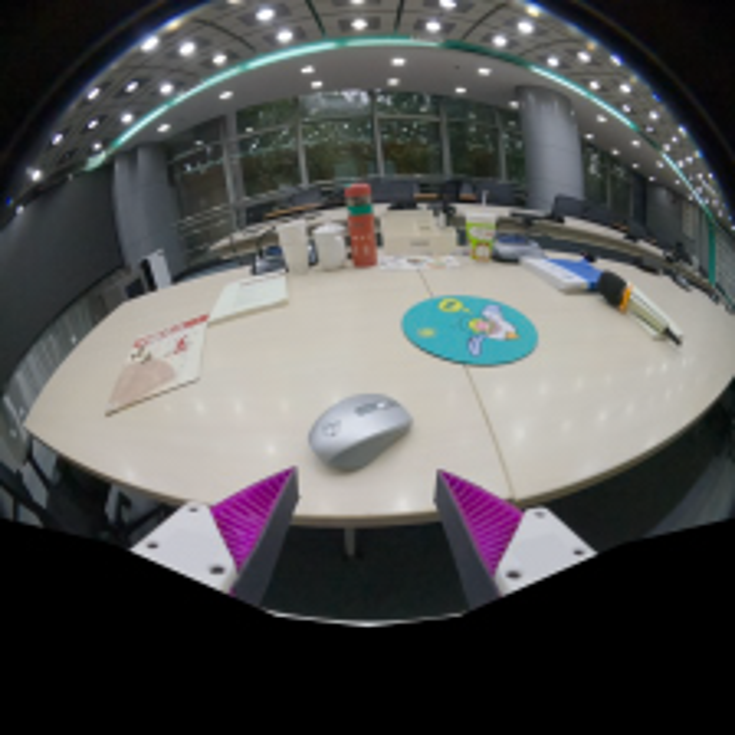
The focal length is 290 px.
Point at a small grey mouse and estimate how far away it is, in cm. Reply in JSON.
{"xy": [356, 431], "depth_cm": 24.2}
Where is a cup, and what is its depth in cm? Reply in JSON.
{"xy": [293, 234], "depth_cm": 66.1}
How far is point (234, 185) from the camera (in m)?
4.056
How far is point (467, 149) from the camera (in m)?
4.099
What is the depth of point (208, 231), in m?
4.413
